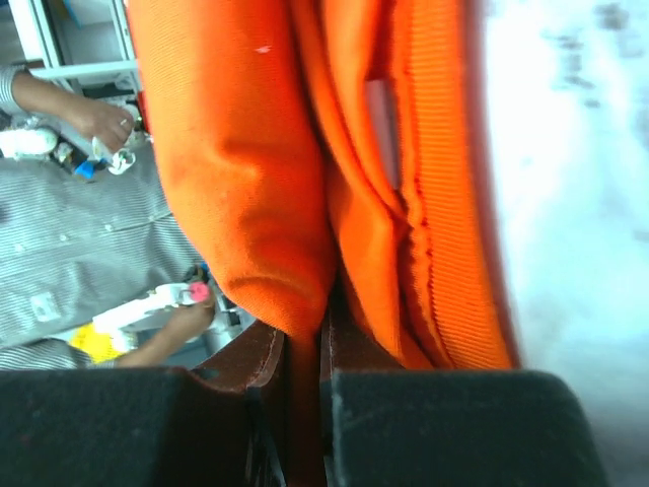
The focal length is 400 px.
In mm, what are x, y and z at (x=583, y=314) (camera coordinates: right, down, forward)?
(39, 11, 61)

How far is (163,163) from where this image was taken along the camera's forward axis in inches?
4.06

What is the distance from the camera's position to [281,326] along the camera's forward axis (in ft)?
0.33

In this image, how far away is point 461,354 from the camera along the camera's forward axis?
0.304 feet

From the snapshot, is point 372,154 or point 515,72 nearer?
point 515,72

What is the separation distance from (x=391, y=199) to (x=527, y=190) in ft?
0.11

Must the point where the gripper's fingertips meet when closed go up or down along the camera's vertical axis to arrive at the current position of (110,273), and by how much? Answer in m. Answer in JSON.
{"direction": "down", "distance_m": 0.040}

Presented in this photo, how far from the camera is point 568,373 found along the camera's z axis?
6.6 cm

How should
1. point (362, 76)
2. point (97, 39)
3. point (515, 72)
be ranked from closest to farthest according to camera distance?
point (515, 72), point (362, 76), point (97, 39)

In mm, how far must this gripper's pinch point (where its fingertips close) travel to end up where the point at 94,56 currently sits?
1179

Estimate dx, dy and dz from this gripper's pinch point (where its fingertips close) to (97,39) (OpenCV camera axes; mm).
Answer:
(-589, -555, 871)

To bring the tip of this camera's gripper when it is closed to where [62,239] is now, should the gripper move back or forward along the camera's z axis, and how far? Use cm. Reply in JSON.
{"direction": "forward", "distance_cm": 64.4}

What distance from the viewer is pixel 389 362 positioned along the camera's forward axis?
8.2 centimetres

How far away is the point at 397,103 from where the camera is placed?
0.08 meters

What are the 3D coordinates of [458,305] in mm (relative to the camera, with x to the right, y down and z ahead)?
(29, 13, 88)

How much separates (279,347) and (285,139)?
1.95 inches

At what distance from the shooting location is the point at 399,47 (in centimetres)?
7.7

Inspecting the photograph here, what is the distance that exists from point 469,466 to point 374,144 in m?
0.07

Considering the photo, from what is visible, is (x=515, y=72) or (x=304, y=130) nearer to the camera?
(x=515, y=72)

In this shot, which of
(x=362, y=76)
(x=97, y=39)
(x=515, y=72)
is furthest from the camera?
(x=97, y=39)

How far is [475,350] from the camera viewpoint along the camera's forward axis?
0.09 metres

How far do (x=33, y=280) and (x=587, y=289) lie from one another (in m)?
0.97

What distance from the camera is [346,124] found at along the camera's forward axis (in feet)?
0.31

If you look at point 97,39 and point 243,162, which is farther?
point 97,39

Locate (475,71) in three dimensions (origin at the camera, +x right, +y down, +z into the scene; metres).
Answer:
(0.026, -0.031, 0.070)
